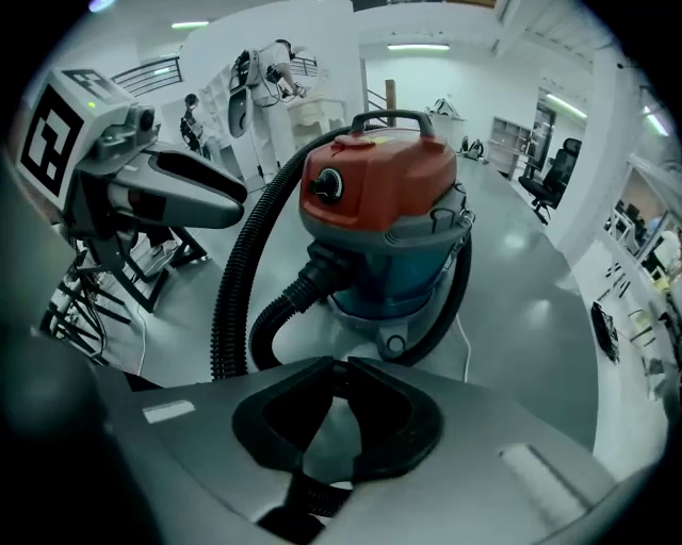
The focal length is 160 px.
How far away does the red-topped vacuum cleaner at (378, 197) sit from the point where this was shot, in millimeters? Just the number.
160
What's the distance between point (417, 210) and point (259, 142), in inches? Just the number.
76.7
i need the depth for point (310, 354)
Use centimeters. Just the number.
41.6
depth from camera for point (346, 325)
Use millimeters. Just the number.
467
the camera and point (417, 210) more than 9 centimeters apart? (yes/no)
yes
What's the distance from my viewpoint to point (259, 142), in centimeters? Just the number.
127.3
